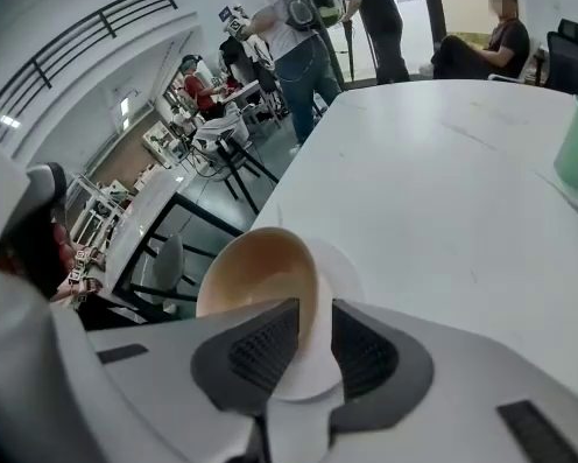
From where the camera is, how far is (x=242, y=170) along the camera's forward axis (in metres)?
2.20

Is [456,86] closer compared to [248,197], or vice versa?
[456,86]

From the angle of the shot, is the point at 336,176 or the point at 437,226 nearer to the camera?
the point at 437,226

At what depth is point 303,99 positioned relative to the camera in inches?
41.44

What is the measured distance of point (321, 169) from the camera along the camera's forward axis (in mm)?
258

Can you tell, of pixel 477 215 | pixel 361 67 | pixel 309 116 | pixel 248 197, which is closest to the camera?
pixel 477 215

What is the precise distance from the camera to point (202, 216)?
0.83 meters

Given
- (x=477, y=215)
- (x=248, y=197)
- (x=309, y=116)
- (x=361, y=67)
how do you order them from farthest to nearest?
(x=361, y=67) → (x=248, y=197) → (x=309, y=116) → (x=477, y=215)

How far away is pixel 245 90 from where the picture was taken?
74.22 inches

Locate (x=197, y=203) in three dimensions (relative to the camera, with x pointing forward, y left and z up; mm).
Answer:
(2385, 1300, 372)

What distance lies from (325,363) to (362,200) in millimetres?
172

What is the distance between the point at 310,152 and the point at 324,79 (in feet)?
3.73

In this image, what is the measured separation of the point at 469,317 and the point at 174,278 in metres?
1.10

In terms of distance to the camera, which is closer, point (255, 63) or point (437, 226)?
point (437, 226)

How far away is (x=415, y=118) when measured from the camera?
0.713 ft

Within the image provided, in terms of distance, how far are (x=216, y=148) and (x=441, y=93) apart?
1.27 metres

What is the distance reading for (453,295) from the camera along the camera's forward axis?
10.1cm

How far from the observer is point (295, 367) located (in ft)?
0.46

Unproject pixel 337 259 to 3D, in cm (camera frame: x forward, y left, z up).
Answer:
(17.2, -4.8, -2.9)

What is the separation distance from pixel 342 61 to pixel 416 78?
1148 millimetres

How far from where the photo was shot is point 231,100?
6.411 ft

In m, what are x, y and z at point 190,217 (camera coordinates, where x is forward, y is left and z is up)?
(2.288, 1.340, 0.168)

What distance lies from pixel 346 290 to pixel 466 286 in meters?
0.10
